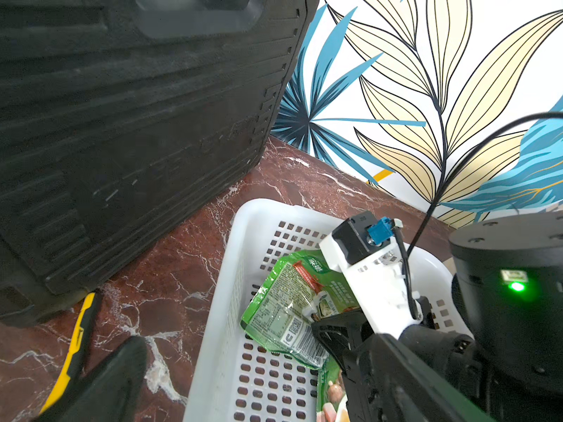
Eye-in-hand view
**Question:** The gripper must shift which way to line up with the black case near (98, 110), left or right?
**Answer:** left

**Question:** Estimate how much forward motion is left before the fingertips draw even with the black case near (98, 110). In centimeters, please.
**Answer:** 8.4 cm

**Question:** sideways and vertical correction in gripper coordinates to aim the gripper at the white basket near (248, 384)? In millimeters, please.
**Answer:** left by 10 mm / down by 167 mm

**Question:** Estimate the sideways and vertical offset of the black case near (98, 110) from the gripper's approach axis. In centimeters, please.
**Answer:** left by 9.2 cm / up by 7.5 cm

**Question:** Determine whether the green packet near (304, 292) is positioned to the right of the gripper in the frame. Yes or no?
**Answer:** yes

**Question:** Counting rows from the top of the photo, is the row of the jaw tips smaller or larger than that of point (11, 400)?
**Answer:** smaller

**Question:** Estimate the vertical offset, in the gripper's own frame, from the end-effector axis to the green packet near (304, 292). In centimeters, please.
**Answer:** down by 11.9 cm

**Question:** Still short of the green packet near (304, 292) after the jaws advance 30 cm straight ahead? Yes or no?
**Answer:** no

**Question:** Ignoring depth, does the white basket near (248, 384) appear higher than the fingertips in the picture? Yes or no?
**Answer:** no

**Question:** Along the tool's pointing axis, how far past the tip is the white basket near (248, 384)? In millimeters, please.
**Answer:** 77 mm

